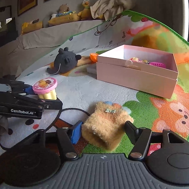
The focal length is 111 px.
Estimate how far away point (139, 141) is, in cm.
7.0
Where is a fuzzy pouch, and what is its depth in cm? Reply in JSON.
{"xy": [106, 127], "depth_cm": 12.9}
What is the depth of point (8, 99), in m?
0.12
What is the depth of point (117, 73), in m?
0.25
